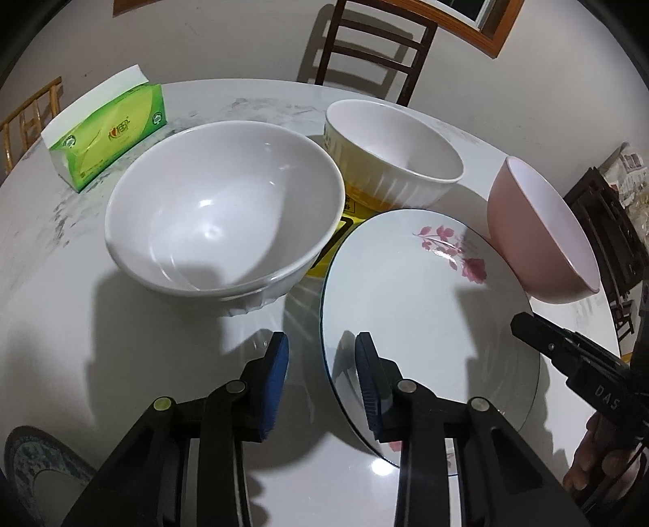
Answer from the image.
Please tell me whether pixel (521, 212) or pixel (501, 295) is farther from the camera. Tell me briefly.
Answer:
Pixel (501, 295) is further away.
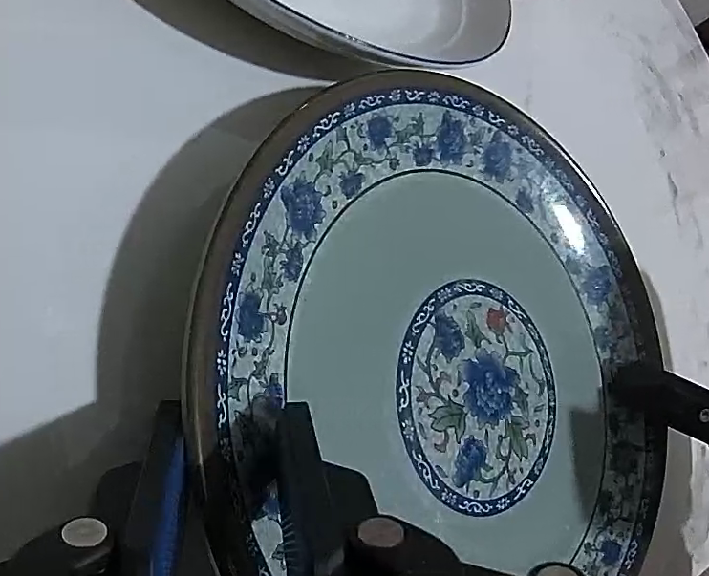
Please tell me whether pixel (302, 143) or pixel (608, 416) is farther from the camera. Tell me briefly.
Answer:
Pixel (608, 416) is further away.
